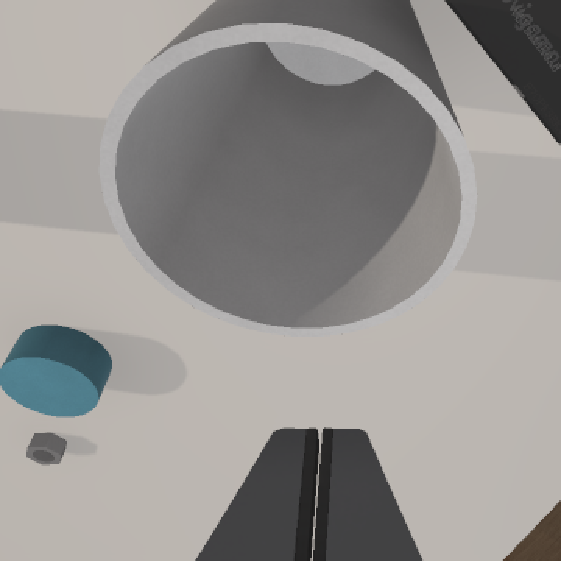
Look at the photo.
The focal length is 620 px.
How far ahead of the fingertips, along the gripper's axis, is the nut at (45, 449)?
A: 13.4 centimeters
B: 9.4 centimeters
A: 13.4 centimeters

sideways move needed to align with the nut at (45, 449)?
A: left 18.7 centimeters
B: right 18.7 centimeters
A: left 18.7 centimeters

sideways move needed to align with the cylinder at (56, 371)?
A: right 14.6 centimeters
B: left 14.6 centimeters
B: left 14.6 centimeters

